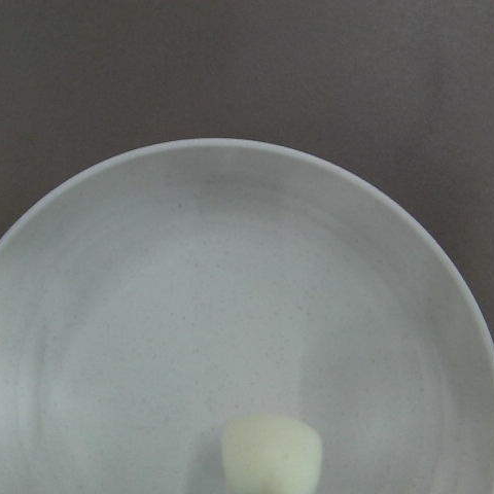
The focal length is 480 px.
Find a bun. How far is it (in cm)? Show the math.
Pixel: (273, 458)
Opposite edges: (222, 454), (322, 454)
Apparent size = 322 - 222 = 100 px
True size ~ 3.8 cm
Depth = focal length * true size / apparent size = 480 * 3.8 / 100 = 18.2 cm
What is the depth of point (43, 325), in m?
0.190
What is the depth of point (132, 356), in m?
0.192
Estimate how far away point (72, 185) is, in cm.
16.9
